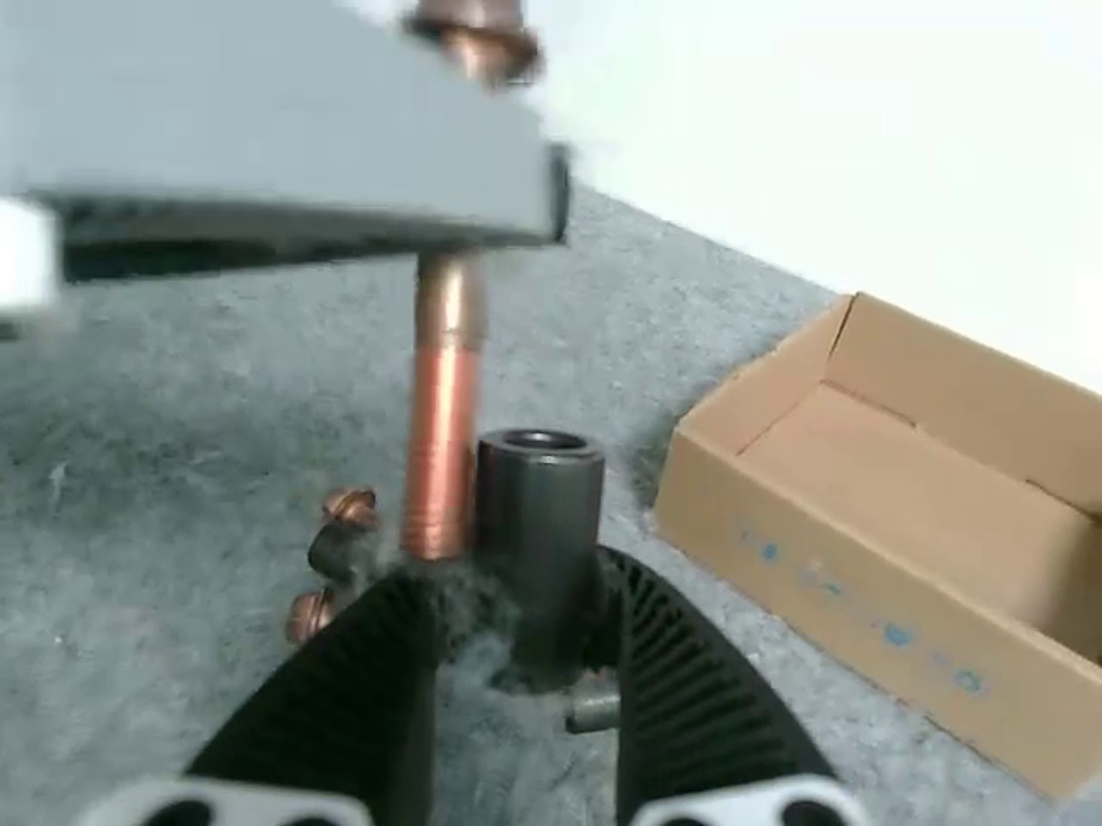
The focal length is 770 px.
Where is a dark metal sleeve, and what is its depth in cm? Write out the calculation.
Location: (541, 477)
Endpoints: (477, 558), (597, 560)
Size in the image = sqrt((597 - 477)**2 + (560 - 558)**2) = 120 px
True size ~ 1.8 cm
Depth = focal length * true size / size in the image = 770 * 1.8 / 120 = 11.6 cm
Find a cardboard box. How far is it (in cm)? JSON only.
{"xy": [885, 480], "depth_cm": 35.1}
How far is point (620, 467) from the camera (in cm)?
33.0
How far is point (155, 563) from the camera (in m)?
0.255
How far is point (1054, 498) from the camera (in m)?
0.352
